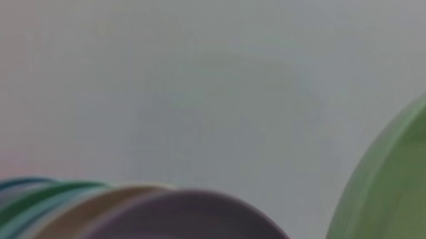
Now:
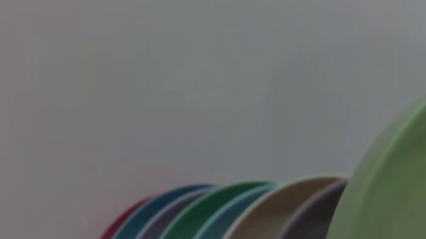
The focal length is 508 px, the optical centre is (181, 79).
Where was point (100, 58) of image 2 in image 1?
out of view
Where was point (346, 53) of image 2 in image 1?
[225, 65]
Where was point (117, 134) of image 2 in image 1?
out of view
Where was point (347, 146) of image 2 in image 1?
[207, 159]
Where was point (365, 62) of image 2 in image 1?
[241, 78]
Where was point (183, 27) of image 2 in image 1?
[61, 4]
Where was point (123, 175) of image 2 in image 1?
out of view
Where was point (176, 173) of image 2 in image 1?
[19, 159]
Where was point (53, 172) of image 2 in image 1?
out of view
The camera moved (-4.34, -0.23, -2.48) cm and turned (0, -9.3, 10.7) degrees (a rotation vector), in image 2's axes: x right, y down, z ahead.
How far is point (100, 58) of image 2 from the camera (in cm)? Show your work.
In image 1: out of view, so can't triangulate
Estimated depth ≈ 44.0 cm
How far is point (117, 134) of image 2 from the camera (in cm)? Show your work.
In image 1: out of view, so can't triangulate
Estimated depth ≈ 43.3 cm
